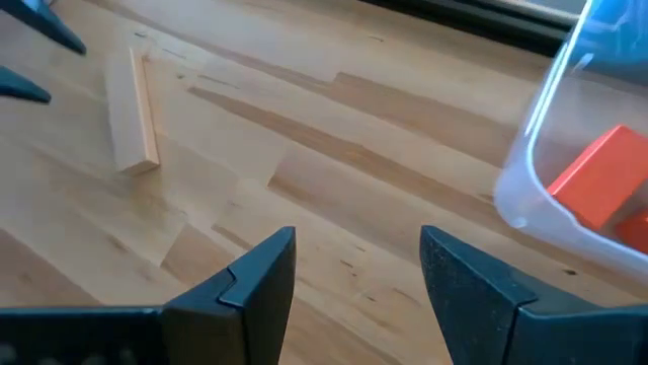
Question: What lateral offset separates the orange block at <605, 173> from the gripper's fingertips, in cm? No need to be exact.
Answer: right: 15 centimeters

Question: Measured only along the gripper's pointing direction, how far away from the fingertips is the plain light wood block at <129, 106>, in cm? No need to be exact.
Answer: about 20 centimeters

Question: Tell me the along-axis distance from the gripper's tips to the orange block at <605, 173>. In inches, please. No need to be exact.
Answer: about 3 inches

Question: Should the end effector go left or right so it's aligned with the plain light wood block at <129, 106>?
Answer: left

